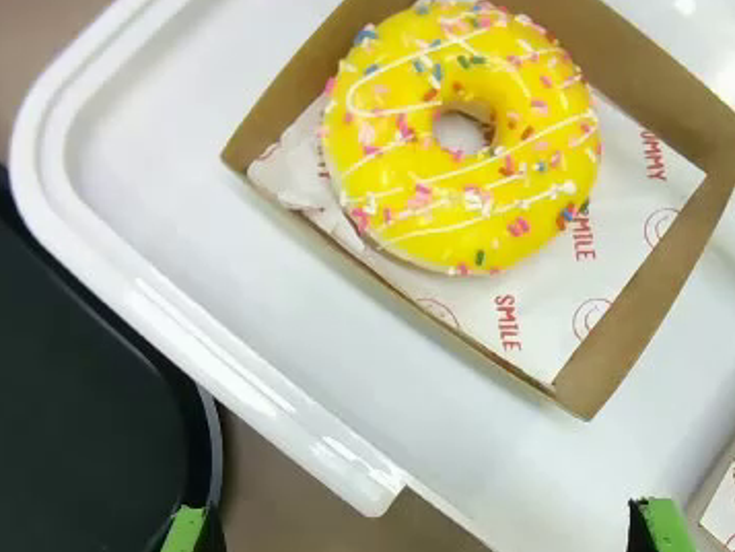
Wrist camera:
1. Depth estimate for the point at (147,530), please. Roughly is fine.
23 cm
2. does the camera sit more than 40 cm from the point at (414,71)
no
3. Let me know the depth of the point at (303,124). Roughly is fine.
25 cm
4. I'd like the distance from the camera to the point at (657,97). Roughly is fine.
25 cm
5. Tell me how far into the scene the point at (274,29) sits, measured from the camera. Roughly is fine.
26 cm
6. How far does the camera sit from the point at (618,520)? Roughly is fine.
24 cm
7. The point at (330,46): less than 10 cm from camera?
no
